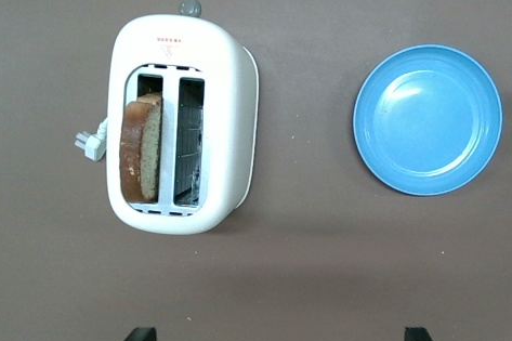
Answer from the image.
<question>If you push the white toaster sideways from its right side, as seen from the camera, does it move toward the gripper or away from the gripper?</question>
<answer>away from the gripper</answer>
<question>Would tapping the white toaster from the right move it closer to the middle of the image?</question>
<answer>no</answer>
